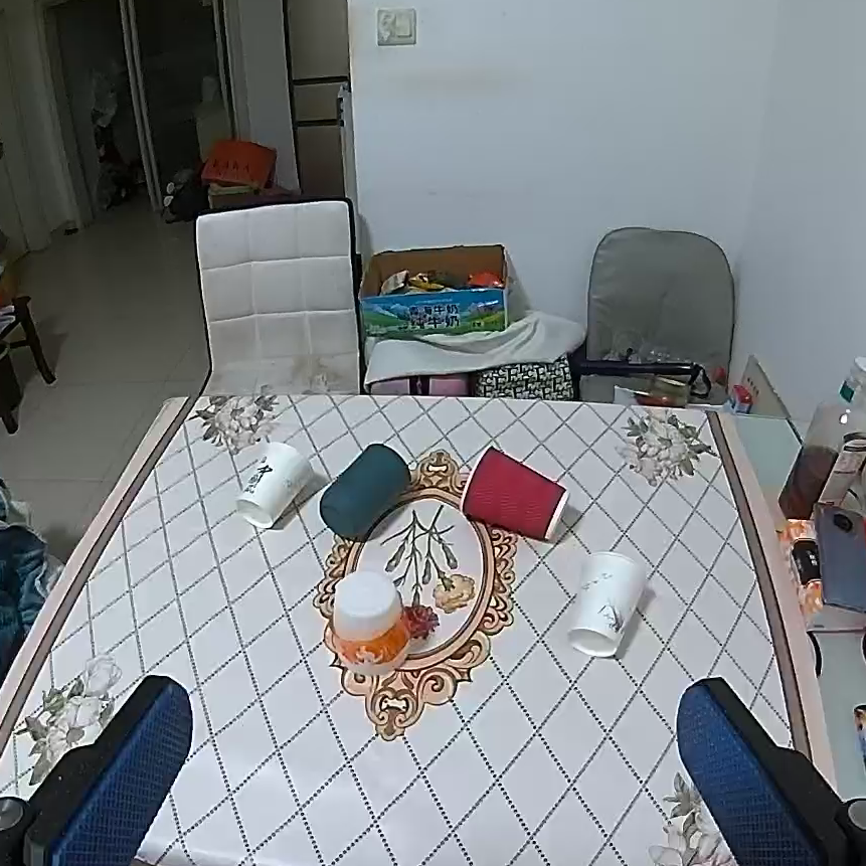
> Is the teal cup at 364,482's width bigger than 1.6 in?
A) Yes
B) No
A) Yes
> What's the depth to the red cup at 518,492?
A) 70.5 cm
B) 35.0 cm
A) 70.5 cm
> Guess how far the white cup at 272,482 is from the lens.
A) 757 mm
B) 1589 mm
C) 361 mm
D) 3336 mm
A) 757 mm
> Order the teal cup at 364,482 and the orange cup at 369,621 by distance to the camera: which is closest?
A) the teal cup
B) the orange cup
B) the orange cup
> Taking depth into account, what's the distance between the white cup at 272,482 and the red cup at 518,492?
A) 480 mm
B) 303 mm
B) 303 mm
